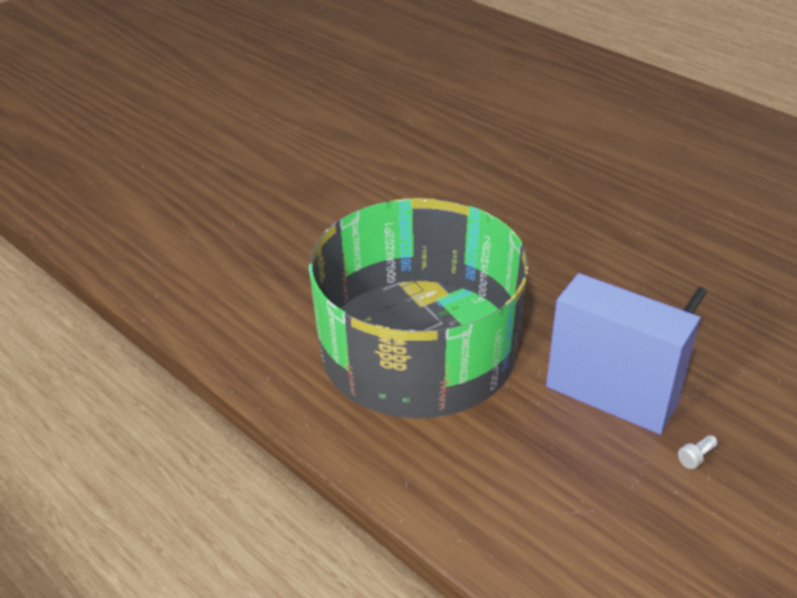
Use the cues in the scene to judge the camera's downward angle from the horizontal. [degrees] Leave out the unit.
40
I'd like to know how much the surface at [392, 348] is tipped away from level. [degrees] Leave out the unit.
89
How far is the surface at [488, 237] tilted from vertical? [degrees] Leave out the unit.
1
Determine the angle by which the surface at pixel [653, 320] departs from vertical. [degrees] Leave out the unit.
90
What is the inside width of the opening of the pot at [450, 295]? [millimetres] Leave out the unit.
185
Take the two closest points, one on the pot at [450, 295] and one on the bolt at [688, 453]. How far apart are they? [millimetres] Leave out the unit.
161
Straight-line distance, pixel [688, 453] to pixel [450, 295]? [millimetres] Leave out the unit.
282
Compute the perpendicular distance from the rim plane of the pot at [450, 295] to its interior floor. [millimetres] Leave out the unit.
96
